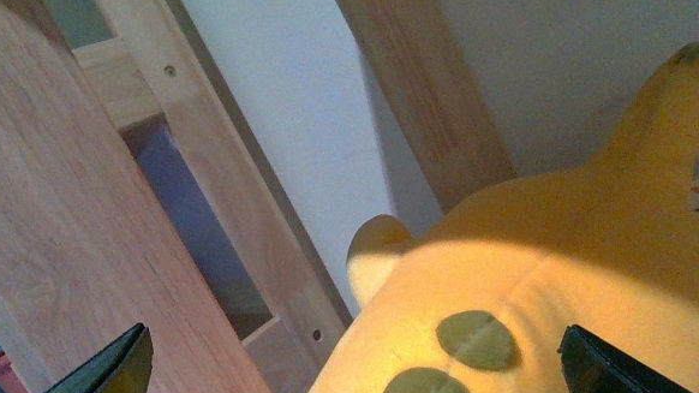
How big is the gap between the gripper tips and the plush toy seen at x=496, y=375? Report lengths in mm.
Approximately 42 millimetres.

